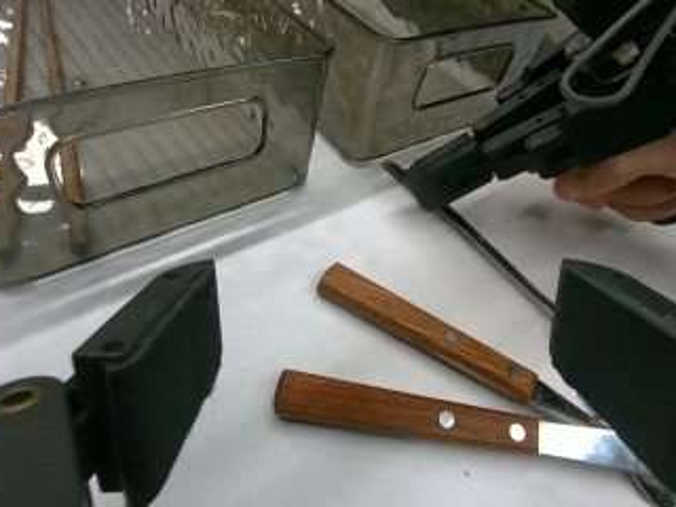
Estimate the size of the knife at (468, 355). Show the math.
Actual span ~ 12.6 cm
Endpoints: (324, 276), (596, 425)
Span in the image = sqrt((596 - 324)**2 + (425 - 276)**2) = 310 px
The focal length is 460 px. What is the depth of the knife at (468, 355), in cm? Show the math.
Distance = focal length * actual span / span in the image = 460 * 12.6 / 310 = 18.7 cm
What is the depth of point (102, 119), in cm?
15.1
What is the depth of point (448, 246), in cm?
24.4
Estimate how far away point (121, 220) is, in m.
0.186
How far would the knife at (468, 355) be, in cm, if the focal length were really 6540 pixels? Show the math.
Distance = focal length * actual span / span in the image = 6540 * 12.6 / 310 = 265.8 cm
